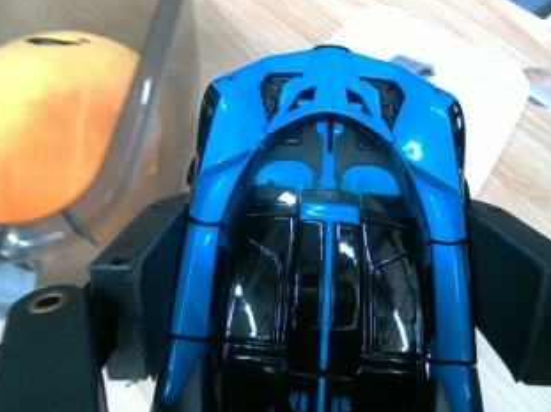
1. How far does the camera sit from the point at 319,121?
(1) 174 mm
(2) 91 mm
(2) 91 mm
2. What's the as-the-crow-flies distance from the point at 527,20 to the point at 151,138?
(1) 409 mm
(2) 188 mm
(3) 1942 mm
(4) 891 mm
(1) 409 mm
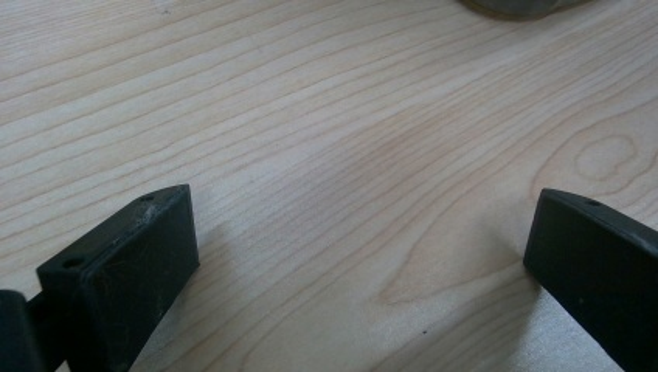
3. How far does the camera sit from the point at 241,203?
(1) 104 mm
(2) 218 mm
(1) 104 mm
4. What's the as-the-crow-flies distance from the point at 173,160 to the point at 301,208?
(1) 28 mm
(2) 46 mm
(3) 76 mm
(2) 46 mm
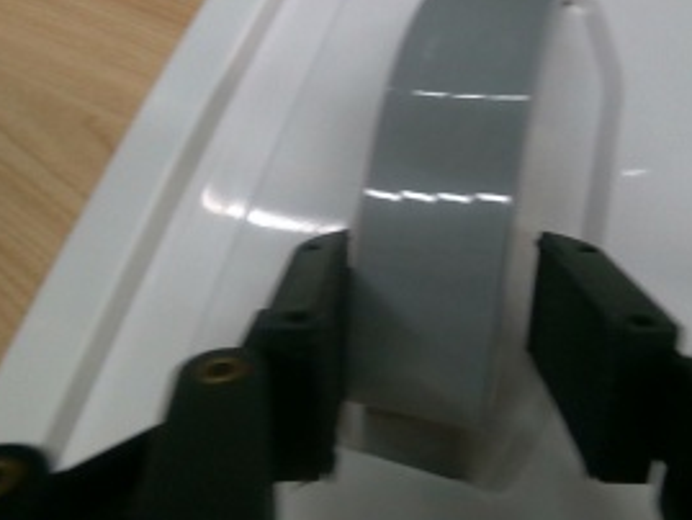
5. How far does the camera sit from the point at 415,335?
(1) 37 mm
(2) 76 mm
(2) 76 mm
6. What's the as-the-crow-flies distance from the point at 567,34 to the point at 621,261?
(1) 69 mm
(2) 33 mm
(1) 69 mm
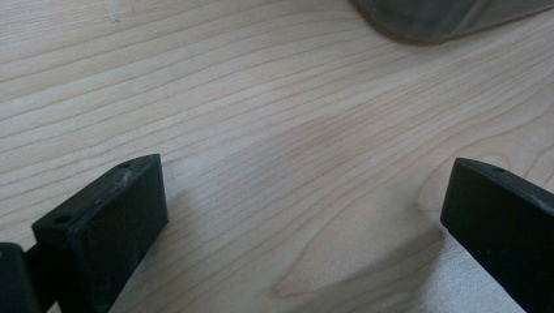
7. How far does the camera sit from the point at 251,148?
(1) 157 mm
(2) 109 mm
(2) 109 mm
8. What's the as-the-crow-flies distance from the point at 327,214 to the point at 43,148?
(1) 76 mm
(2) 53 mm
(3) 37 mm
(4) 109 mm
(4) 109 mm
